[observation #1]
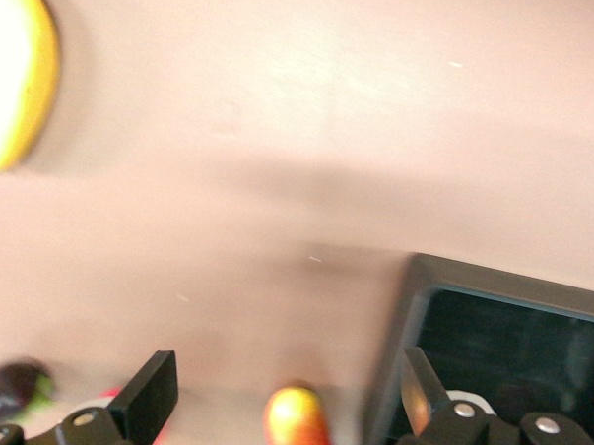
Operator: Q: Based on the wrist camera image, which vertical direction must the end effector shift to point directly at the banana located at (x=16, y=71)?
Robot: Up from the camera's view.
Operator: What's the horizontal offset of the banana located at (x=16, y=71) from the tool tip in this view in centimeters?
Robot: 24.8 centimetres to the left or so.
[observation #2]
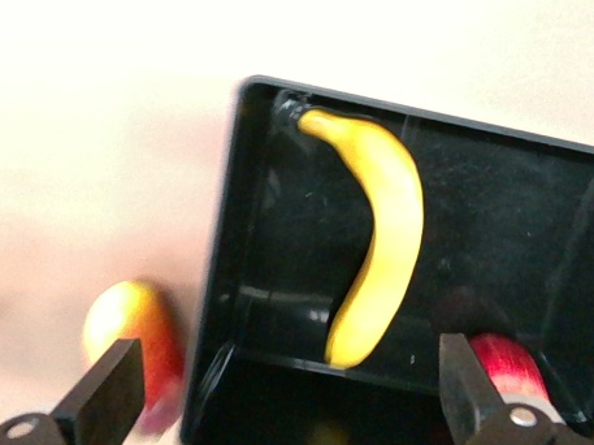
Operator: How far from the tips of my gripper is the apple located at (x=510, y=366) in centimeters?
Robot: Estimated at 24.1 centimetres.
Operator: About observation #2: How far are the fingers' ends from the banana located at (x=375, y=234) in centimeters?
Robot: I estimate 18.2 centimetres.
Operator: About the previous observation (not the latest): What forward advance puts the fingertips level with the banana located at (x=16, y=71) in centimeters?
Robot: Looks like 17.9 centimetres.
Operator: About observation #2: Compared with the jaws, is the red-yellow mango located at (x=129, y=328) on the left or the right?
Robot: Left, that's it.
